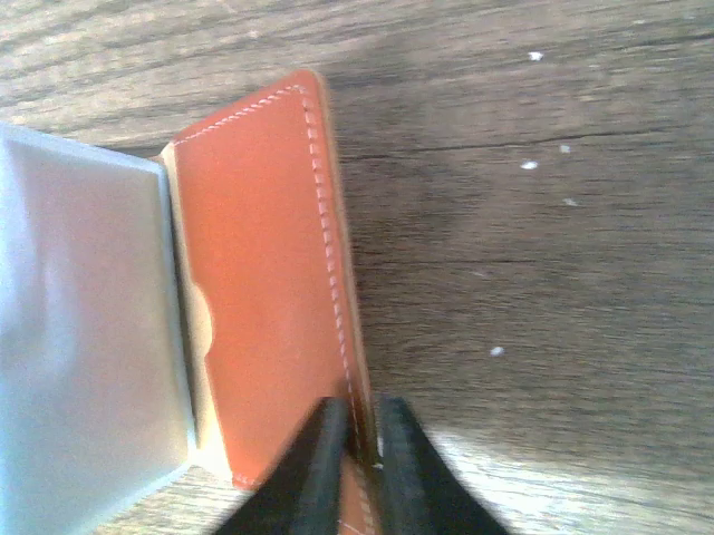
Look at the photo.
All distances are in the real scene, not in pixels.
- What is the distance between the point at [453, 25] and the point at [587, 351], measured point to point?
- It comes to 92 millimeters.
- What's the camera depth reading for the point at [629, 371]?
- 108 millimeters.
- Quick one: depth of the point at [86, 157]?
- I'd estimate 107 millimeters.
